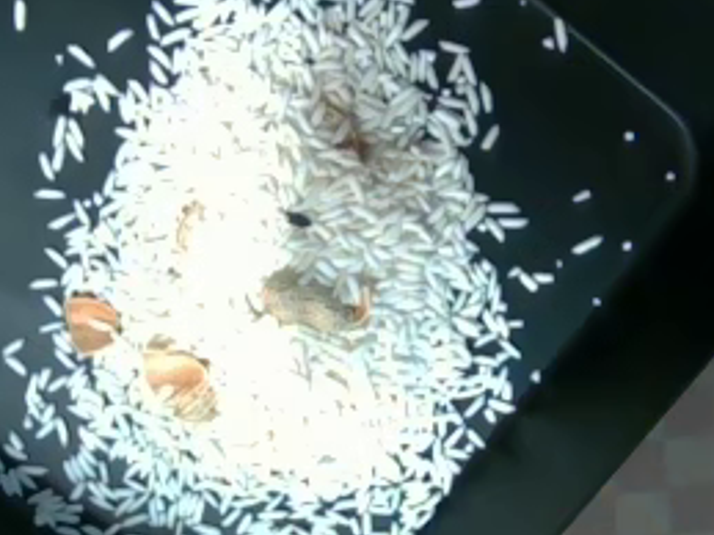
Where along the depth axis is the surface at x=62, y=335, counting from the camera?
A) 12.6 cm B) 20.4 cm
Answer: B
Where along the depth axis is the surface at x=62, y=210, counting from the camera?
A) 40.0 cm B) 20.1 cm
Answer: B
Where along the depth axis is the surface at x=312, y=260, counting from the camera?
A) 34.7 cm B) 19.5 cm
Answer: B
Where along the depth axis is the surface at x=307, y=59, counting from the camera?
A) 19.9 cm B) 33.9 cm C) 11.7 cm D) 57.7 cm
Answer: A
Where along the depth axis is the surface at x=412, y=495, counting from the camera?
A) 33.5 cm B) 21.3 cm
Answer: B
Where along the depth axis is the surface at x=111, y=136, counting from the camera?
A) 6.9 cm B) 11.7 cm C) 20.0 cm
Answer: C
